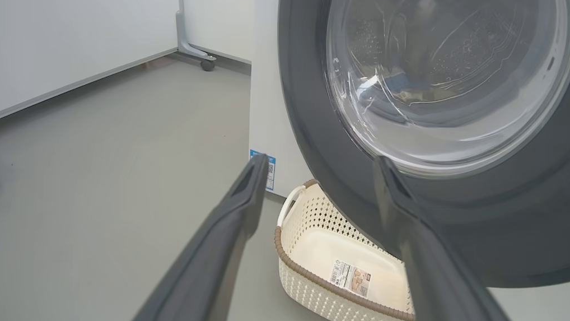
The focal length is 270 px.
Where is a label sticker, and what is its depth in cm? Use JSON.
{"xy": [349, 276], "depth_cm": 55.5}
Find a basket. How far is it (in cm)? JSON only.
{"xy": [323, 248], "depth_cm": 60.3}
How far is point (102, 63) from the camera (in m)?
0.963
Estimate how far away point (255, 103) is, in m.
0.564
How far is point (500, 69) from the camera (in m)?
0.413
